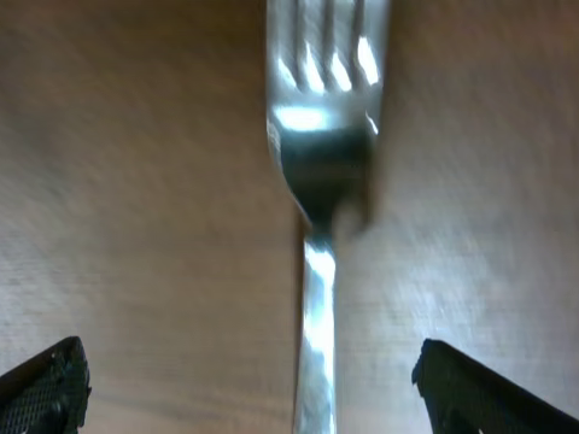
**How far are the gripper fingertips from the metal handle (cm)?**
7.4 centimeters

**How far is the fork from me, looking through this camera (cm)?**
9.4 centimeters

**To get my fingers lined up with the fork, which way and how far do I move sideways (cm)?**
right by 1.8 centimeters

